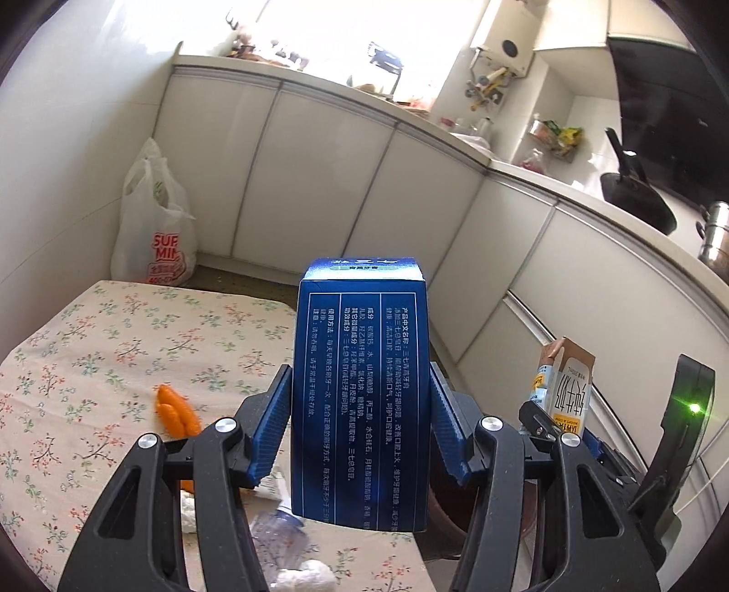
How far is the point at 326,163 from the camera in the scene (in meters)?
0.842

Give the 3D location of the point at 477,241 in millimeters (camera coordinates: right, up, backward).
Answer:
(431, 219, -945)

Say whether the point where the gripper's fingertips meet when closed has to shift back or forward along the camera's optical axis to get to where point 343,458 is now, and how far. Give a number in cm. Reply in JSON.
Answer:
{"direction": "back", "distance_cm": 3.3}

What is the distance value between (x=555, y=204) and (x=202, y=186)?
111.0 centimetres

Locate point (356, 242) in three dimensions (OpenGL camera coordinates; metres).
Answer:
(-0.009, 0.217, -1.027)

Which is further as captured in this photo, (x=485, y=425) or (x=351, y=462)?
(x=351, y=462)

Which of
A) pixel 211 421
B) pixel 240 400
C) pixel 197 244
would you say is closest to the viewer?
pixel 211 421

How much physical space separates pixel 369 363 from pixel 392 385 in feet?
0.041

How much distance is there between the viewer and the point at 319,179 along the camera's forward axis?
866mm

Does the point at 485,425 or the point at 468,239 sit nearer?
the point at 485,425

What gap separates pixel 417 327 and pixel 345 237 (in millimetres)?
930

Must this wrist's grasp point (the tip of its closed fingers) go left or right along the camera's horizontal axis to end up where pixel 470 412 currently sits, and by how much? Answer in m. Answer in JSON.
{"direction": "right", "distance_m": 0.038}

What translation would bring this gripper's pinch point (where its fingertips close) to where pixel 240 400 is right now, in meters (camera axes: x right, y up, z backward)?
(-0.160, -0.099, -0.208)

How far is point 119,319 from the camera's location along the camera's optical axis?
0.339 metres

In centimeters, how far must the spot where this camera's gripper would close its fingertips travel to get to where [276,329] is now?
39.1

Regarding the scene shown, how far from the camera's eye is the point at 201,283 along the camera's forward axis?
2.924 feet

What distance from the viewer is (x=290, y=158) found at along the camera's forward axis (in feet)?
2.645

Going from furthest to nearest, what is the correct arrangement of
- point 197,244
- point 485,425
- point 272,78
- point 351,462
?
point 197,244
point 272,78
point 351,462
point 485,425

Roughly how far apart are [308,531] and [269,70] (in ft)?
3.487

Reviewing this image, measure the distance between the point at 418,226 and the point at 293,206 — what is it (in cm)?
47.0

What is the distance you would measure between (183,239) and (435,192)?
0.891m

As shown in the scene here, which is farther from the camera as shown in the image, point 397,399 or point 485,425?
point 397,399

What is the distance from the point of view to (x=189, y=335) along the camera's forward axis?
1.277ft

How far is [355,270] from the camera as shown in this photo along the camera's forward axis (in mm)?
130

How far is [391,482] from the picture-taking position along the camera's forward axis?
0.301 ft

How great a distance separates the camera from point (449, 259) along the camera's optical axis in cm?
109.4

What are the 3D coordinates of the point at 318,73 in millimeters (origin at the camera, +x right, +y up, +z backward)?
(-209, 1169, -1077)
